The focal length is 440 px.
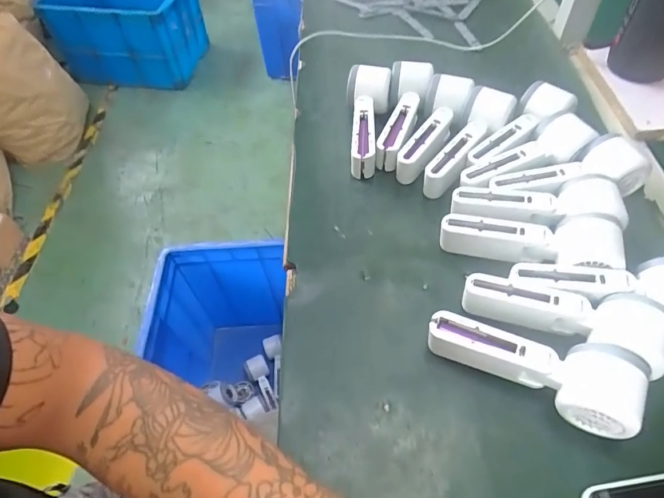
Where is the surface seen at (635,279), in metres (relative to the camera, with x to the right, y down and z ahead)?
(0.272, 0.028, 0.384)

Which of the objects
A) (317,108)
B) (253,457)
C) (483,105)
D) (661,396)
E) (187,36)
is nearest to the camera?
(253,457)

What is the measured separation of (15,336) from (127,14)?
1.861m

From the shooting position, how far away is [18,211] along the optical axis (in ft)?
5.202

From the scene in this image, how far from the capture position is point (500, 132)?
1.673ft

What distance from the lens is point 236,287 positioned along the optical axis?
105.9cm

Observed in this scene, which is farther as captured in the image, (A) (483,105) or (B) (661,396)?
(A) (483,105)

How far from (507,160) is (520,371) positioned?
0.784 feet

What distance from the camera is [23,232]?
4.846 feet

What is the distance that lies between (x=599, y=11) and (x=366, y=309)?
559mm

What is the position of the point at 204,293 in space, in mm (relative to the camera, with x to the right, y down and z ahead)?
(-310, 107, 1071)

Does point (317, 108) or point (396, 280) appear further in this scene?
point (317, 108)

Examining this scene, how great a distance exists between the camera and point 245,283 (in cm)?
105.1

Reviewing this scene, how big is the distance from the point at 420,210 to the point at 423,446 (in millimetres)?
254

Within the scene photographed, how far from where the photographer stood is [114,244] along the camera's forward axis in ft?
5.243

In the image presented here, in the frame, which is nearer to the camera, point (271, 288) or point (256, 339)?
point (271, 288)

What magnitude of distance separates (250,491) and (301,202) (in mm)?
315

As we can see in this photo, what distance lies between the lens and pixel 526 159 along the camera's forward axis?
48.1 centimetres

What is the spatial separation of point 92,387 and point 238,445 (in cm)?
10.8

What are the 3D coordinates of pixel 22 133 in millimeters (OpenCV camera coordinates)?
(-1114, -415, 1604)

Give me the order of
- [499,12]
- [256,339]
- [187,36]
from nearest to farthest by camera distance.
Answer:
1. [499,12]
2. [256,339]
3. [187,36]

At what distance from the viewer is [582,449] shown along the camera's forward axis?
1.110 feet

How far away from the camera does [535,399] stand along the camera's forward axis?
36.1 cm
